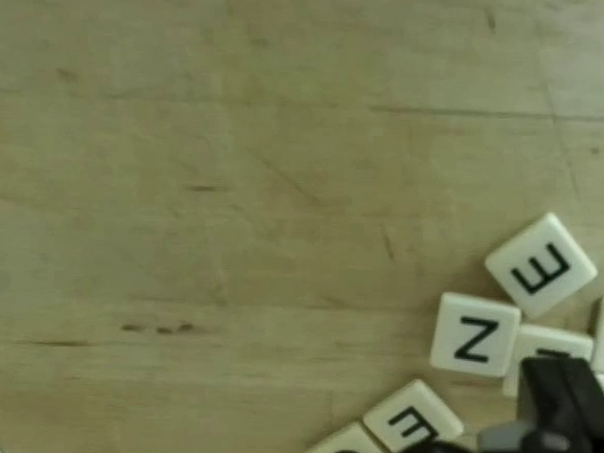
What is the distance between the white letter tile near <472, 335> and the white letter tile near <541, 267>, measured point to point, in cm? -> Roughly 2.3 cm.
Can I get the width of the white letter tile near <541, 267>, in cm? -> 1.9 cm, roughly.
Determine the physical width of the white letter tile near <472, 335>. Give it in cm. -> My estimate is 1.8 cm.
